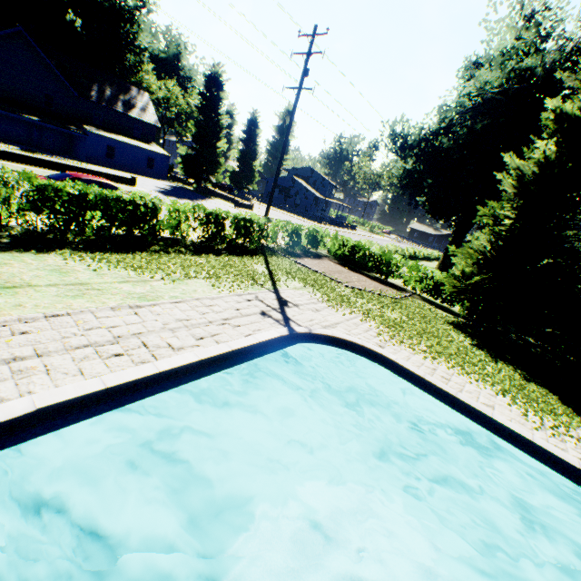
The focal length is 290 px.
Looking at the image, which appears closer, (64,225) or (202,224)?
(64,225)

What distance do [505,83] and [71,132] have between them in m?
42.8

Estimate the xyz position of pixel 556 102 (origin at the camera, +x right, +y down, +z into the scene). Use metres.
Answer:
(10.37, -7.33, 11.30)

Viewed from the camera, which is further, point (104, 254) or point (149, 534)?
point (104, 254)

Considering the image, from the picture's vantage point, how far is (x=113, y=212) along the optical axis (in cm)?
1038

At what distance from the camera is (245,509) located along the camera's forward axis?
626cm

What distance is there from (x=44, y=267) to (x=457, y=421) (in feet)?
37.2

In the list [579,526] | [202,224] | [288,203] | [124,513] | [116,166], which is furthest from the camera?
[288,203]

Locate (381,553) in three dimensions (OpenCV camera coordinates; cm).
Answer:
(192, 552, 610)

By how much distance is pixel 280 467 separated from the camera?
7461 millimetres

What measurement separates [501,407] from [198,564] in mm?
7794

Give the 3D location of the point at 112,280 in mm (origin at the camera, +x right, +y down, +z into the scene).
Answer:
(-4838, -259, 7879)

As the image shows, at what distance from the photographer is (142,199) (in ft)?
36.6

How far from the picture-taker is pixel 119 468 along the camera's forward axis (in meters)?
5.41

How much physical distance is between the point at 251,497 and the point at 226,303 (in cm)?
487

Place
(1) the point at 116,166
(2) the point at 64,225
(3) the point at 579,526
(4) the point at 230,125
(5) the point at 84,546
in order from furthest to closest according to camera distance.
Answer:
1. (4) the point at 230,125
2. (1) the point at 116,166
3. (2) the point at 64,225
4. (3) the point at 579,526
5. (5) the point at 84,546

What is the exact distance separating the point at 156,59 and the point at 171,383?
8542cm

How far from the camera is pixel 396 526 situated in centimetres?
673

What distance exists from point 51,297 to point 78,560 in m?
4.89

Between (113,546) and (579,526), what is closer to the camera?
(113,546)

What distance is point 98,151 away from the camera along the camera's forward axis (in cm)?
3512

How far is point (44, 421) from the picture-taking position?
3.99 metres

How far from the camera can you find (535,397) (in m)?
8.66
